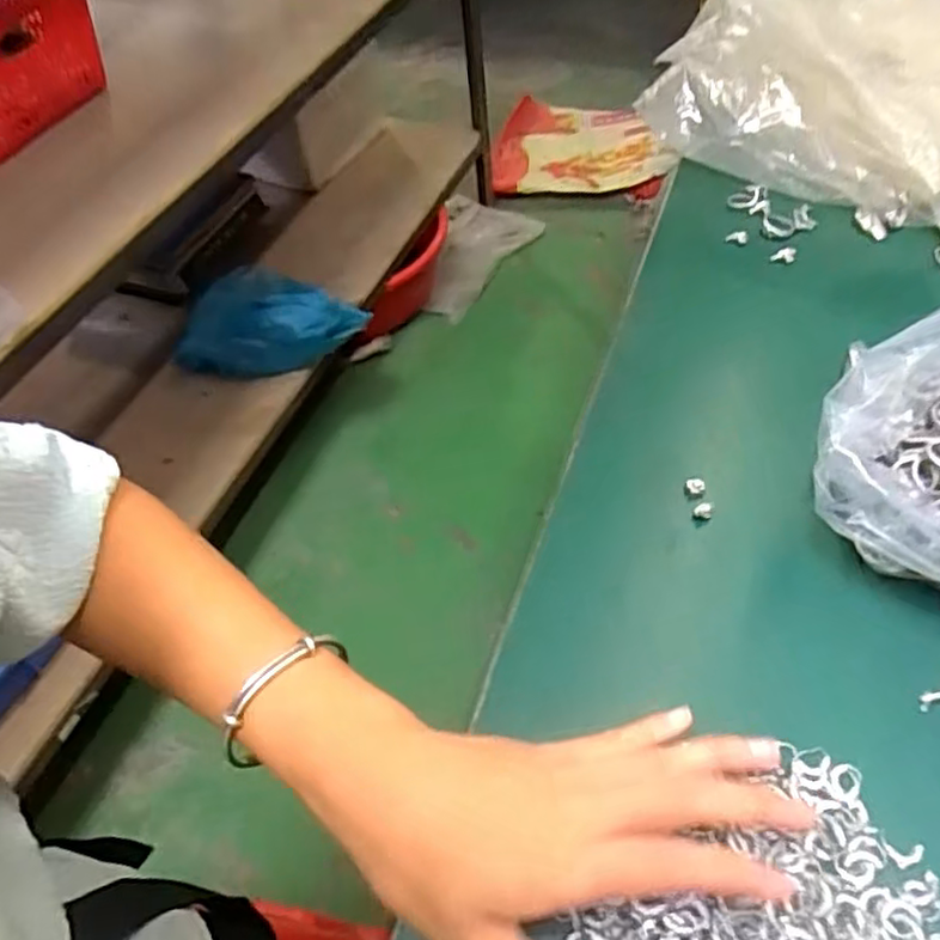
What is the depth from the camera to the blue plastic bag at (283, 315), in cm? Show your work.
Edge pixels: (186, 322), (367, 322)
True span parallel to the image plane ≈ 28.1 cm
Apparent span = 367 - 186 = 181 px
Focal length ≈ 770 px
Distance from the camera = focal length * true span / apparent span = 770 * 28.1 / 181 = 119.5 cm
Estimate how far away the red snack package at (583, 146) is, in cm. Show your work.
Edge pixels: (490, 156), (675, 156)
True span parallel to the image plane ≈ 42.8 cm
Apparent span = 675 - 490 = 185 px
Distance from the camera = focal length * true span / apparent span = 770 * 42.8 / 185 = 178.1 cm
